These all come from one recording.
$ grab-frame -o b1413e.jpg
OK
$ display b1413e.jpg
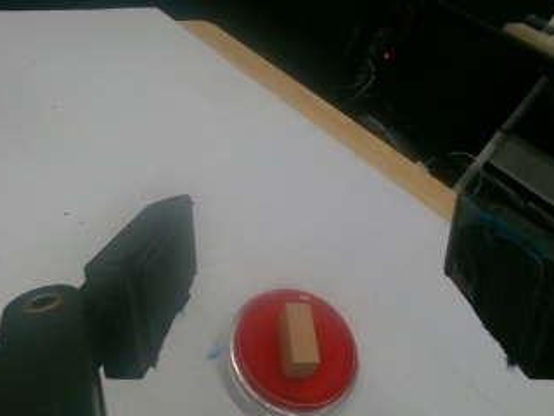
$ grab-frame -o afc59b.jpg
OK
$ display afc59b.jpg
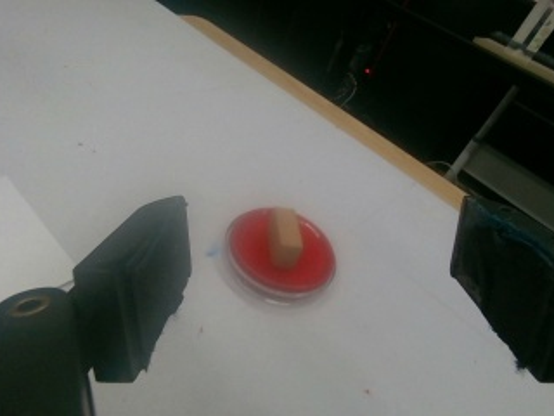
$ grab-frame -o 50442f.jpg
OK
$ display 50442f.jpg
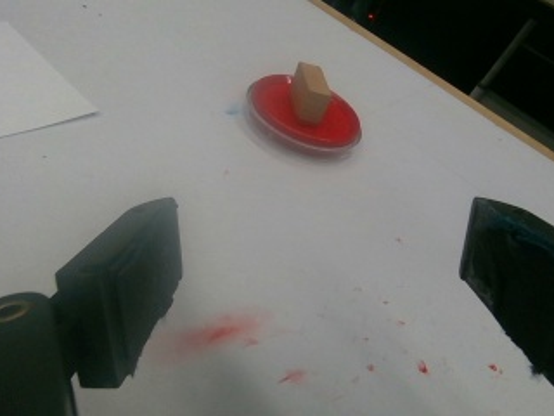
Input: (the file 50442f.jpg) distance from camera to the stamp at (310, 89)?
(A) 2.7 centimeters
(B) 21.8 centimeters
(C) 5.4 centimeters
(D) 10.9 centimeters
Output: B
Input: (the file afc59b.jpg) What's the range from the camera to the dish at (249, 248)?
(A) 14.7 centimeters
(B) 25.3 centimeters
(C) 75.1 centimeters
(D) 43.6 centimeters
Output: B
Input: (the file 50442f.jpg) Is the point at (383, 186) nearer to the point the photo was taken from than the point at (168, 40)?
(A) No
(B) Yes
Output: B
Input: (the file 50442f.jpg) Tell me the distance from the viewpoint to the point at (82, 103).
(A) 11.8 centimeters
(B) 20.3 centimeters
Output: B
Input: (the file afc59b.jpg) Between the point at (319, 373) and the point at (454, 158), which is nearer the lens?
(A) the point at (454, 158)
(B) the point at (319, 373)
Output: B
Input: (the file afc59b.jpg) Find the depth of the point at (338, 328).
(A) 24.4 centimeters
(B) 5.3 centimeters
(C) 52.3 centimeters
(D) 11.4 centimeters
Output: A
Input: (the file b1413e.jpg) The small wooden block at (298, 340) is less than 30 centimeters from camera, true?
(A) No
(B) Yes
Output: B
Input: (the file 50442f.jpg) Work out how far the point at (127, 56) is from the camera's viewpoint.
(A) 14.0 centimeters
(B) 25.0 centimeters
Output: B
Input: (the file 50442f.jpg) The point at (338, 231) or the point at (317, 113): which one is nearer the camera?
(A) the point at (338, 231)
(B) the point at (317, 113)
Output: A
